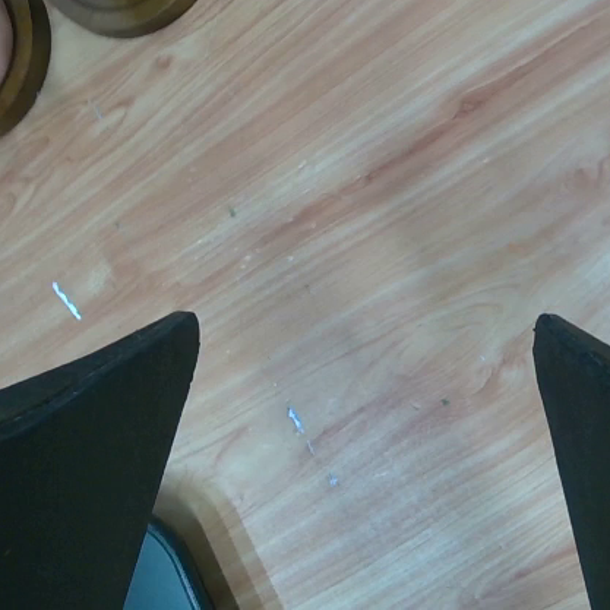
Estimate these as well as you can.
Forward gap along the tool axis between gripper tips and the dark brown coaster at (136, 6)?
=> about 7.8 in
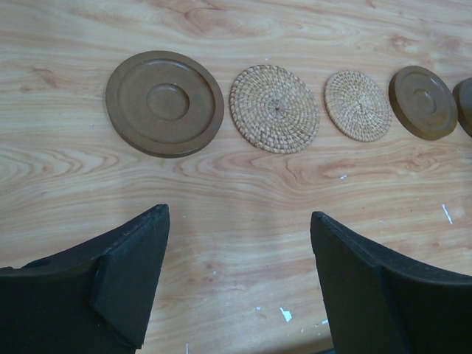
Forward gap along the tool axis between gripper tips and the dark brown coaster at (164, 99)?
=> about 6.0 in
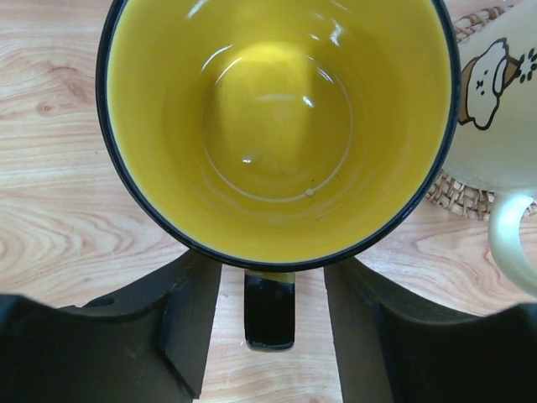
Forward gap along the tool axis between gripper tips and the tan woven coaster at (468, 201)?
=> about 1.2 in
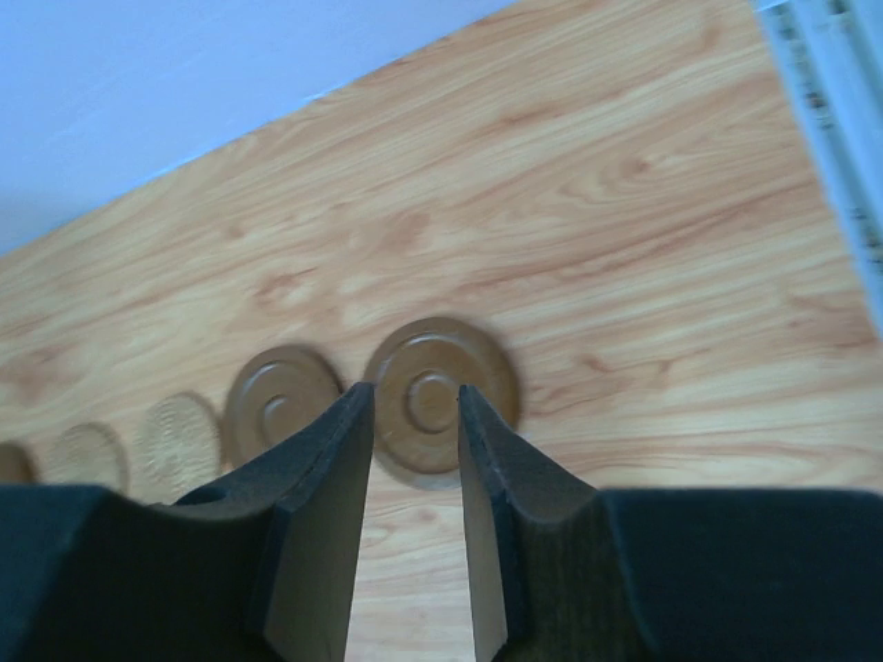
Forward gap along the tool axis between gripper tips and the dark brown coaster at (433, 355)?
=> about 5.1 in
